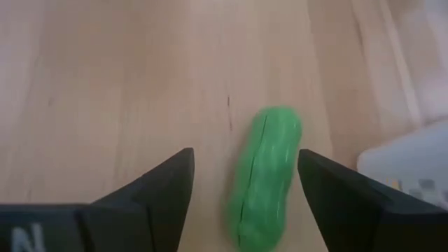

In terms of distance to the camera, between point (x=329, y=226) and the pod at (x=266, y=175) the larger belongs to the pod at (x=266, y=175).
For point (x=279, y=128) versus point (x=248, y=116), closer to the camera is point (x=279, y=128).
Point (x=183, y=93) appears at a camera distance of 14.6 centimetres.
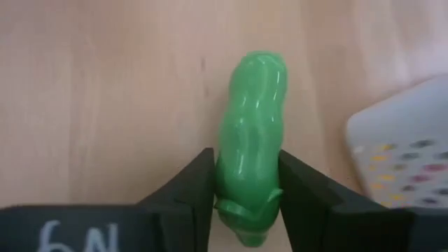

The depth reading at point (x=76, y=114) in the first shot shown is 12.6 centimetres.
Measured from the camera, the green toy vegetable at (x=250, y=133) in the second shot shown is 9.7 centimetres away.
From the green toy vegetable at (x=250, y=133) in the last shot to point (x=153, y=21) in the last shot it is 8.4 centimetres.
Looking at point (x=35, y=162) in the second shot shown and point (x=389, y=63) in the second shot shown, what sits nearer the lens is point (x=35, y=162) in the second shot shown.
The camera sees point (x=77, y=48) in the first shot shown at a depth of 13.6 centimetres.
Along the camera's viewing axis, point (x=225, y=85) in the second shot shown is 13.1 centimetres out.
